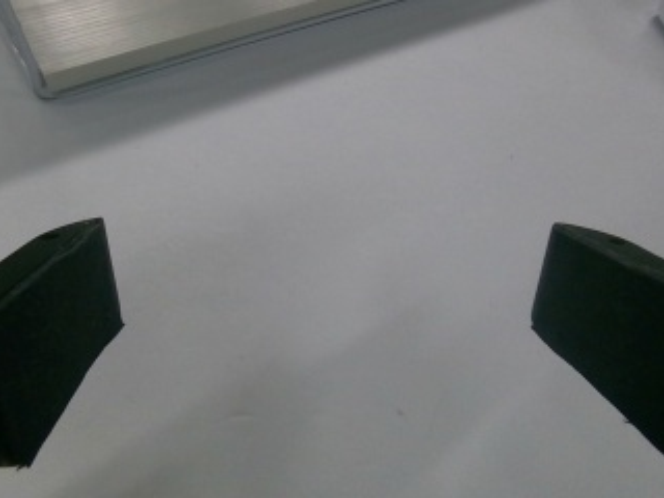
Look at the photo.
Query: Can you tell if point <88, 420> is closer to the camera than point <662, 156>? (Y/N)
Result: Y
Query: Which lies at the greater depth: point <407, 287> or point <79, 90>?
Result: It would be point <79, 90>.
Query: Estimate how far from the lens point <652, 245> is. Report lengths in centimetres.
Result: Close to 20.0 cm.
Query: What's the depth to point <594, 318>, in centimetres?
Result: Roughly 8.6 cm.
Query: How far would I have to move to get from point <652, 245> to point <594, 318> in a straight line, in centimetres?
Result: That's roughly 14.4 cm.
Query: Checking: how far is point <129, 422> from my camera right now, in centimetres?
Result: 12.7 cm or so.
